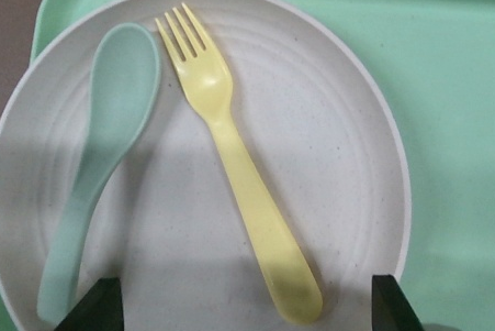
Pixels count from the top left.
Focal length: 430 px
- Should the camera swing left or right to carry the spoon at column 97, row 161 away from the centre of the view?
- Right
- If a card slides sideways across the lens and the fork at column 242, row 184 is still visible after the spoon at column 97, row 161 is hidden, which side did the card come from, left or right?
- Left
